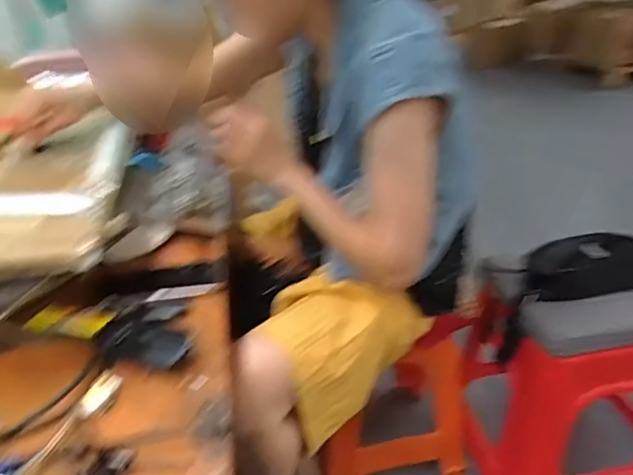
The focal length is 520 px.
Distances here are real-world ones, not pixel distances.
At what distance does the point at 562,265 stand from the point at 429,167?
1.158ft

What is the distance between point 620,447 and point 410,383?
509 millimetres

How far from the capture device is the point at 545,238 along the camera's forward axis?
6.926 feet

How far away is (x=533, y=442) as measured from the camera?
99.6 cm

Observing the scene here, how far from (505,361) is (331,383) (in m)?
0.424

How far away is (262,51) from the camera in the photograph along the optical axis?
845 millimetres

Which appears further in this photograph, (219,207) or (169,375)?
(219,207)

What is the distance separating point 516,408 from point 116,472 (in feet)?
2.670

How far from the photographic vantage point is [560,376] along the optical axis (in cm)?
91.8

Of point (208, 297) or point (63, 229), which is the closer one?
point (63, 229)

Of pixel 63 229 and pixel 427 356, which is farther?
pixel 427 356

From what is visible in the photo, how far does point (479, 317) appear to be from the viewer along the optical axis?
1.013 meters

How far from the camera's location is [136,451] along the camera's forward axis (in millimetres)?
425

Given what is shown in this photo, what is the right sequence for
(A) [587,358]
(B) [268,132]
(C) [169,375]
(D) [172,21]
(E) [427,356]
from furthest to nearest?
1. (D) [172,21]
2. (E) [427,356]
3. (A) [587,358]
4. (B) [268,132]
5. (C) [169,375]

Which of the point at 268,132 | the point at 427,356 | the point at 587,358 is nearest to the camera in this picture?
the point at 268,132

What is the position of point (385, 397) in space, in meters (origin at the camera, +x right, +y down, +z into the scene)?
(0.189, 0.447, 1.402)

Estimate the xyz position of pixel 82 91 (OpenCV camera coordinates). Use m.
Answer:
(-0.343, -0.210, 0.784)

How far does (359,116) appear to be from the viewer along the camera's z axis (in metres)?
0.677

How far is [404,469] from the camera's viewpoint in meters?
1.110

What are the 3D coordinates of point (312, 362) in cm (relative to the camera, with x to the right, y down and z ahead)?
(-0.6, 17.3, 69.8)

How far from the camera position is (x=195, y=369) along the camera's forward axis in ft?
1.731

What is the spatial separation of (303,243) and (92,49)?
0.947m

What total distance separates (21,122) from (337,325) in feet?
1.711
